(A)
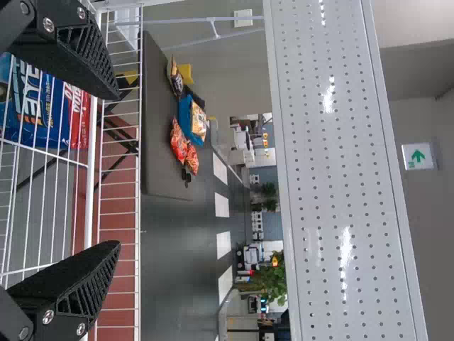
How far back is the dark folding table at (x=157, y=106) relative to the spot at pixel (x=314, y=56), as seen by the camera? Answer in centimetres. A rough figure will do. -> 86 cm.
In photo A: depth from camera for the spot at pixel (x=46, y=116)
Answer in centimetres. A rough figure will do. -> 48 cm.
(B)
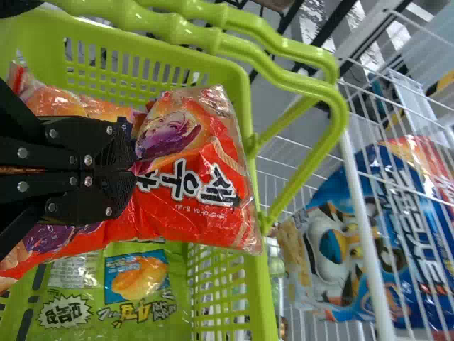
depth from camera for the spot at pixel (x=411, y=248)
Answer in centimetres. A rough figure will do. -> 37 cm.
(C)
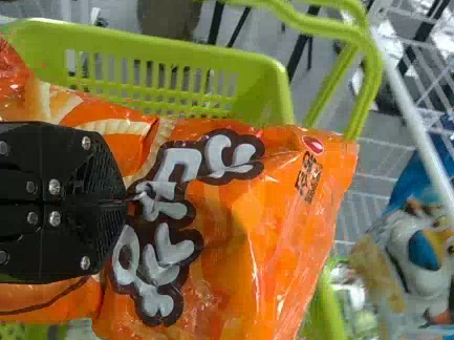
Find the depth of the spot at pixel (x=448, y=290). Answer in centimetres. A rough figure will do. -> 43 cm.
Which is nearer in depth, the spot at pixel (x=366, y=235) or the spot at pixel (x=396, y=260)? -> The spot at pixel (x=396, y=260).
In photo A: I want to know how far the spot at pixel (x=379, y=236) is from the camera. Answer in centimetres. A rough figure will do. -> 42 cm.
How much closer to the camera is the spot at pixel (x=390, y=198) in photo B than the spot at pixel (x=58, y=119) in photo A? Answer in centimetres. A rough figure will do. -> 8 cm.
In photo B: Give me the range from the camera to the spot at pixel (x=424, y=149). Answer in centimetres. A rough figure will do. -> 44 cm.
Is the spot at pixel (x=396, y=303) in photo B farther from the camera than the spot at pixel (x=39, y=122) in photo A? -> Nope.
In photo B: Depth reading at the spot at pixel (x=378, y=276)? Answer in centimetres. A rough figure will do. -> 24 cm.
